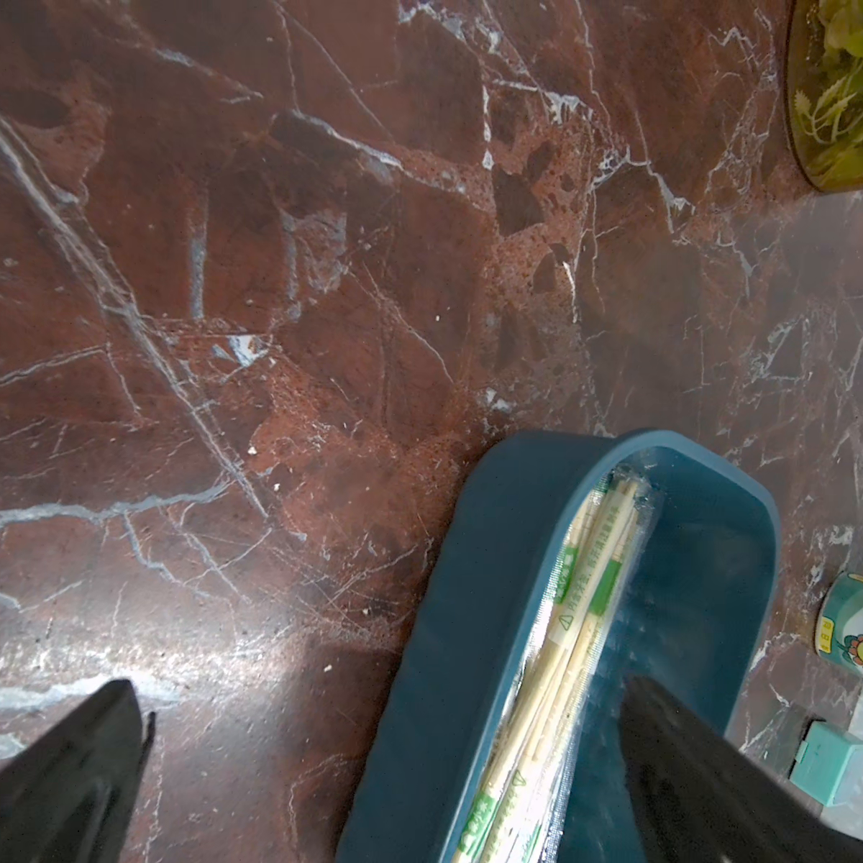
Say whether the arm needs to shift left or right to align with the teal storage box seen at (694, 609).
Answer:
Right.
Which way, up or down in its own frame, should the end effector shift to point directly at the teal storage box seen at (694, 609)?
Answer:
Down.
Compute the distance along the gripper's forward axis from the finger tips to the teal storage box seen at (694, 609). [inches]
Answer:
4.8 inches.
